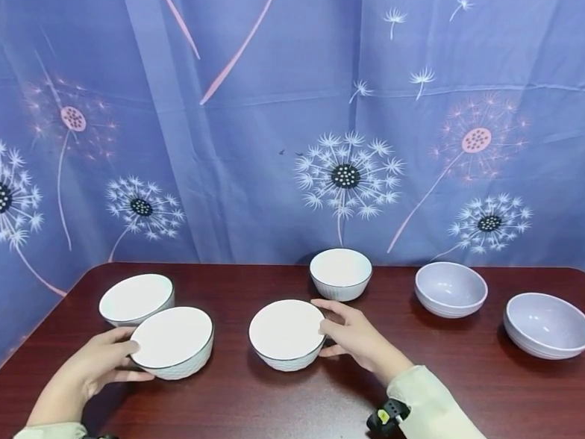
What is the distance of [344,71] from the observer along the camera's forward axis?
0.486 metres

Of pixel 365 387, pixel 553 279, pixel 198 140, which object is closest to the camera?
pixel 365 387

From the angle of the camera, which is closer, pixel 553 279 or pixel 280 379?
pixel 280 379

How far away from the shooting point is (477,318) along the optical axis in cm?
56.7

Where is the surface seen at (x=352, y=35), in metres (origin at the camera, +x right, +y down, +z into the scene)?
(0.078, -0.261, 0.462)

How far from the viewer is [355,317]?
0.482 meters

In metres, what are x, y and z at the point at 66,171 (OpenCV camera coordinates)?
(-0.376, -0.088, 0.637)

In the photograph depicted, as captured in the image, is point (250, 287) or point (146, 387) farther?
point (250, 287)

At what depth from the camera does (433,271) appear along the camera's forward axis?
1.916 feet

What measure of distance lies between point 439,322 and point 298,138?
0.405 meters

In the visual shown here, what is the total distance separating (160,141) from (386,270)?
1.580ft

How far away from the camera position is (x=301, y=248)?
2.271 ft

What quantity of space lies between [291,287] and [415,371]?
1.098 ft

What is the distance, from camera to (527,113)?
0.482 meters

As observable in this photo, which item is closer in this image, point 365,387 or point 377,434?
point 377,434

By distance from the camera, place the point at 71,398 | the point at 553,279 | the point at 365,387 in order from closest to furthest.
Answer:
the point at 71,398 → the point at 365,387 → the point at 553,279

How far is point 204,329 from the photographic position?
0.517 m

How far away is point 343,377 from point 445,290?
0.236 metres

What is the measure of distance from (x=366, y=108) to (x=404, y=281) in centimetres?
35.8

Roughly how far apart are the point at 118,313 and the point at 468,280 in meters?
0.564

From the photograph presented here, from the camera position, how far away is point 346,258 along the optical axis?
615mm

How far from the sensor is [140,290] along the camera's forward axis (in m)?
0.601

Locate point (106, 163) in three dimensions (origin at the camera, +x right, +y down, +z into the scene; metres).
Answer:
(-0.308, -0.102, 0.625)
